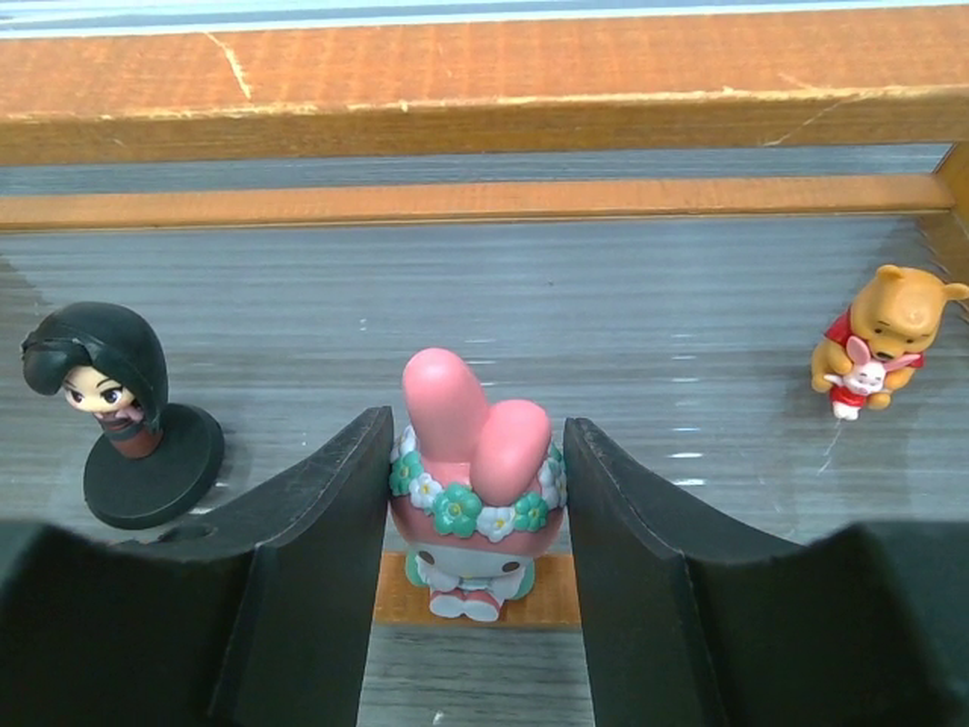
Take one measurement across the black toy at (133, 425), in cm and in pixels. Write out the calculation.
Actual size: about 7.2 cm
Edges: (72, 304), (178, 514)
Size in pixels = sqrt((178 - 72)^2 + (514 - 304)^2) = 235 px
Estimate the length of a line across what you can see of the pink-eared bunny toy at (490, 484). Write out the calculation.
Actual size: about 3.9 cm
Edges: (391, 484), (563, 484)
Size in pixels = 563 - 391 = 172 px
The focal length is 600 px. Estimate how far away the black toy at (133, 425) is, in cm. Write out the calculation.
Distance from the camera = focal length * actual size / size in pixels = 600 * 7.2 / 235 = 18.4 cm
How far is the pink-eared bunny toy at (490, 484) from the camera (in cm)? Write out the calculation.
Distance from the camera = focal length * actual size / size in pixels = 600 * 3.9 / 172 = 13.6 cm
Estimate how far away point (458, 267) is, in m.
0.264
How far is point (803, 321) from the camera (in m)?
0.239
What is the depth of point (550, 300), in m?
0.253
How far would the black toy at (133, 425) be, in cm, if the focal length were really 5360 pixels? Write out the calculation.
Distance from the camera = focal length * actual size / size in pixels = 5360 * 7.2 / 235 = 164.2 cm
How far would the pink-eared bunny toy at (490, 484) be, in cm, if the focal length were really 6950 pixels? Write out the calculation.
Distance from the camera = focal length * actual size / size in pixels = 6950 * 3.9 / 172 = 157.6 cm
